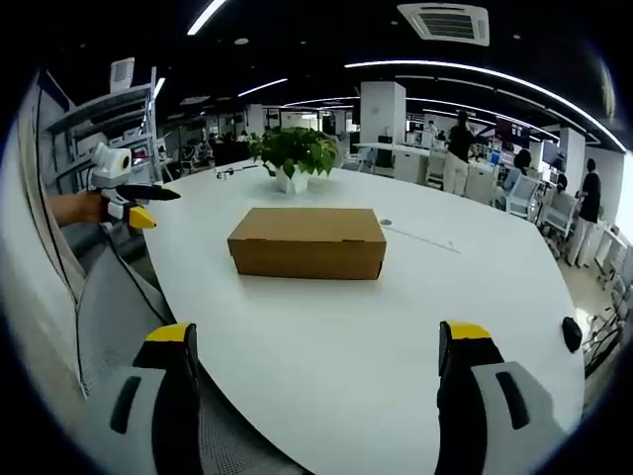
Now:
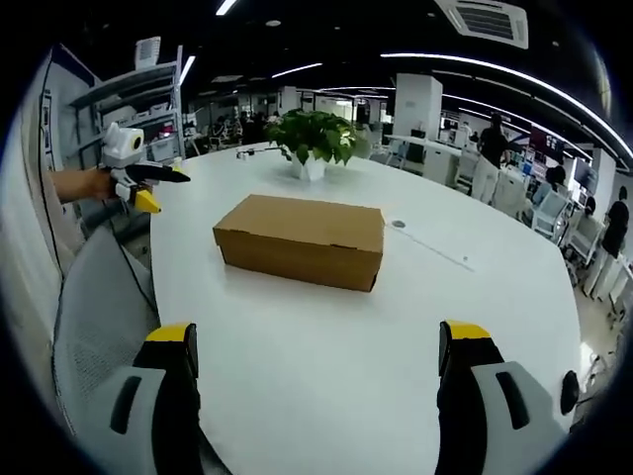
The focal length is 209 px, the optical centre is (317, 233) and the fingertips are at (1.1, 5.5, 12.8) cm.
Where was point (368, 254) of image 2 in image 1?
[374, 245]
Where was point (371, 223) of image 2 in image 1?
[368, 220]
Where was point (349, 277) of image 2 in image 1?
[356, 269]
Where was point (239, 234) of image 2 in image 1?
[256, 242]
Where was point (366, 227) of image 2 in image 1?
[366, 224]
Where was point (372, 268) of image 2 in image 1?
[378, 258]
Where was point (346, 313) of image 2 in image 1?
[355, 302]
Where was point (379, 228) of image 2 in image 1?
[376, 223]
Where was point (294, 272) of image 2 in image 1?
[303, 272]
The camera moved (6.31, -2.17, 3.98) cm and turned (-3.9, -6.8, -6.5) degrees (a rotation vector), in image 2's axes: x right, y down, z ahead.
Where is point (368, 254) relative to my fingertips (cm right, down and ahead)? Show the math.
Same point in image 1: (374, 245)
Lens distortion: small
With the camera's turn undone = (374, 245) rotated by (3.9, 6.8, 6.5) degrees = (400, 239)
Parallax in x = 400 - 368 = 32 px
Pixels from centre = 400 - 317 = 83 px
Depth = (focal length × move right - pixels from centre × move ahead) / parallax = (209 × 6.31 - 83 × 3.98) / 32 = (1318.79 - 330.34) / 32 = 988.45 / 32 = 30.9 cm
Right of the camera ≈ 7.8 cm
Down from the camera ≈ 3.1 cm
Offset = (right, down, depth) - fingertips = (7.8, 3.1, 30.9) - (1.1, 5.5, 12.8) = (6.7, -2.4, 18.1) cm
Would the fingertips close on that exact spot? no
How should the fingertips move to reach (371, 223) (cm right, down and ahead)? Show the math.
Same point in image 1: (368, 220)
Lens distortion: small
With the camera's turn undone = (368, 220) rotated by (3.9, 6.8, 6.5) degrees = (398, 212)
Parallax in x = 398 - 371 = 27 px
Pixels from centre = 398 - 317 = 81 px
Depth = (focal length × move right - pixels from centre × move ahead) / parallax = (209 × 6.31 - 81 × 3.98) / 27 = (1318.79 - 322.38) / 27 = 996.41 / 27 = 36.9 cm
Right of the camera ≈ 9.7 cm
Down from the camera ≈ -1.9 cm
Offset = (right, down, depth) - fingertips = (9.7, -1.9, 36.9) - (1.1, 5.5, 12.8) = (8.6, -7.4, 24.1) cm
Would the fingertips close on that exact spot? no
